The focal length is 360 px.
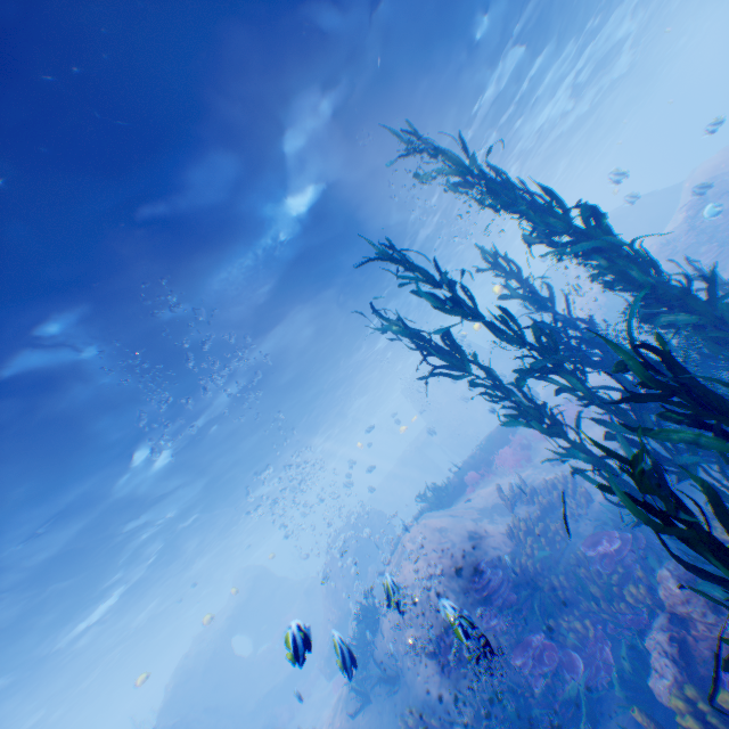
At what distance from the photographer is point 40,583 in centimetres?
1387

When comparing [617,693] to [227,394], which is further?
[227,394]

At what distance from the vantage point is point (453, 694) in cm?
938

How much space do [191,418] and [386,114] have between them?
1263cm

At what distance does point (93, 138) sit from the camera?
19.4 feet

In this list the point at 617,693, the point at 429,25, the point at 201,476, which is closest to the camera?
the point at 617,693

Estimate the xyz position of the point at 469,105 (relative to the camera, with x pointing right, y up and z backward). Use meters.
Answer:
(4.19, 10.31, -14.51)

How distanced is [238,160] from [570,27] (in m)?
18.6

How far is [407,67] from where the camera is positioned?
10.4 metres

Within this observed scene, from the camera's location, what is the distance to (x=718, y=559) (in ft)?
7.53

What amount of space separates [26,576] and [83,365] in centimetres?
1002

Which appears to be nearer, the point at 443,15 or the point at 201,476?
the point at 443,15

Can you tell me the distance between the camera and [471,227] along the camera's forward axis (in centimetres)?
2648

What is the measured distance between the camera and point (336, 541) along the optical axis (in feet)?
86.1

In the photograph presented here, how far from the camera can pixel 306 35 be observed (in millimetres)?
7488

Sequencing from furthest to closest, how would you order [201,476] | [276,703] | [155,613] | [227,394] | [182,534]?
[155,613], [276,703], [182,534], [201,476], [227,394]

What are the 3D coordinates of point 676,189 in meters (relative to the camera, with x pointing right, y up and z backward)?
(24.85, 13.95, -29.08)

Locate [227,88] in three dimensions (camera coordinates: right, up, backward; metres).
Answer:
(-2.63, 5.28, -6.97)

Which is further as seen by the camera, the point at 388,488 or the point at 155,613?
the point at 388,488

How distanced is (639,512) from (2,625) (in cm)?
2126

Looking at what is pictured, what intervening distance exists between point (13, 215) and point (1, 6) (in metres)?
2.69

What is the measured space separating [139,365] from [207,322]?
7.22ft

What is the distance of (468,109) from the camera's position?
48.2 feet
